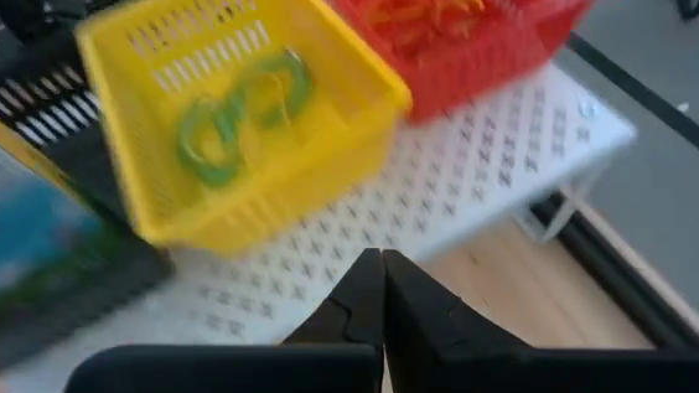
Which sits further from the lens, the surface at (314, 79) or the surface at (45, 290)?
a: the surface at (45, 290)
b: the surface at (314, 79)
-> b
Distance between the surface at (493, 191) and the surface at (172, 87) please
a: 12.3 cm
b: 19.9 cm
-> b
Any idea how far the surface at (262, 322) is from the surface at (552, 330)?
a: 11.6 cm
b: 21.5 cm
c: 40.0 cm
-> b
So how far away from us is the surface at (552, 330) in this picture?
a: 5.9 cm
b: 28.4 cm
c: 13.0 cm
-> b
